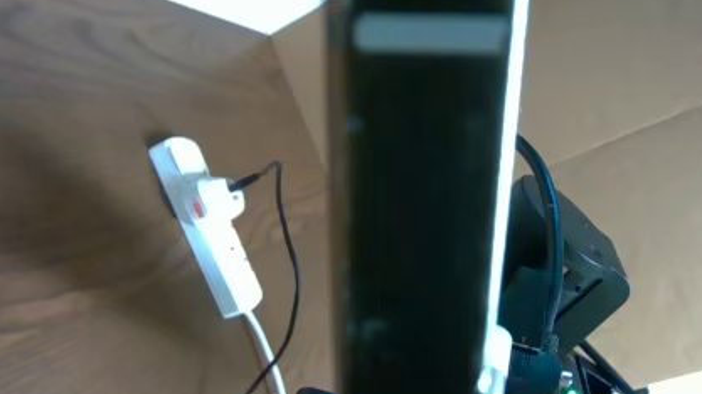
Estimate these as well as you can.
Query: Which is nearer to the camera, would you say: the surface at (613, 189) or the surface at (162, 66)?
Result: the surface at (162, 66)
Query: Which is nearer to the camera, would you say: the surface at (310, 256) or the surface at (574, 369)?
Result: the surface at (574, 369)
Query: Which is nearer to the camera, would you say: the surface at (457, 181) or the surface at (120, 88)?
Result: the surface at (457, 181)
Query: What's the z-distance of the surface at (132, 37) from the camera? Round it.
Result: approximately 68 cm
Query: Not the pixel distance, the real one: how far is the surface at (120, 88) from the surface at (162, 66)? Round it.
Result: approximately 9 cm
